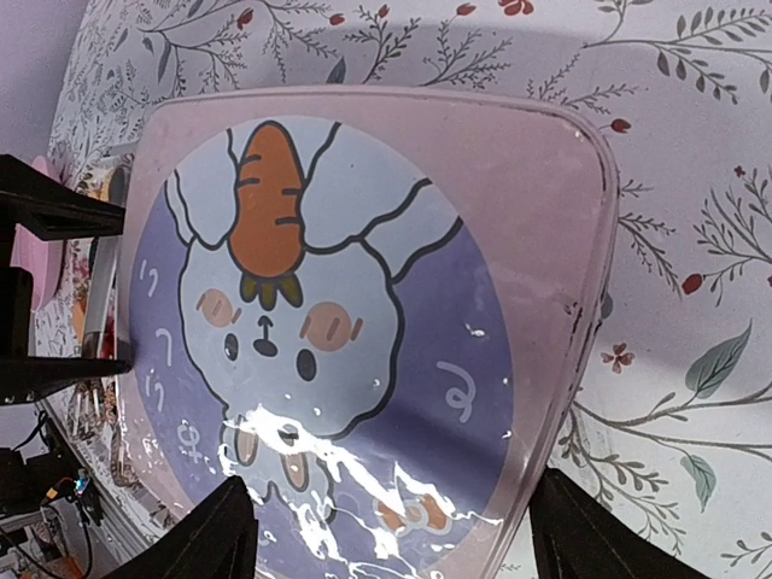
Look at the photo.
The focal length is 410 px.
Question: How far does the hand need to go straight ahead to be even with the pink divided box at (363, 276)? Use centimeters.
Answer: about 3 cm

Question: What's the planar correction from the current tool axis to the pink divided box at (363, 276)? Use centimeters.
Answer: left: 1 cm, then up: 5 cm

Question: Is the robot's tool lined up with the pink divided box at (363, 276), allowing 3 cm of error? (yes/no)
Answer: no

